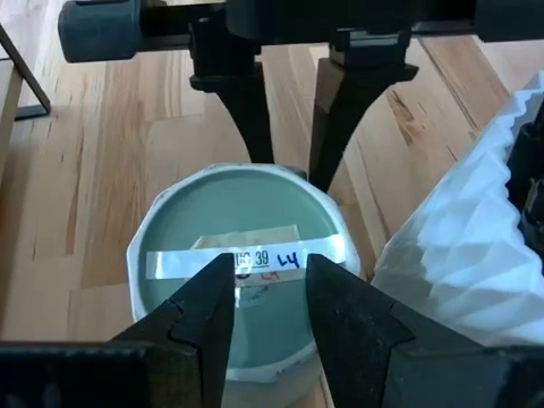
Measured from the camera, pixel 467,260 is 10.6 centimeters away.
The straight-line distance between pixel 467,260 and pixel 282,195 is 5.7 centimeters.
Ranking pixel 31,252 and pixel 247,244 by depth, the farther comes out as pixel 31,252.
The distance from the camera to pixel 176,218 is 12.0 centimeters.
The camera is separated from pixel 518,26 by 13.2 centimeters.
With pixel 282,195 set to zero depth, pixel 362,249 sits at 9.6 centimeters.
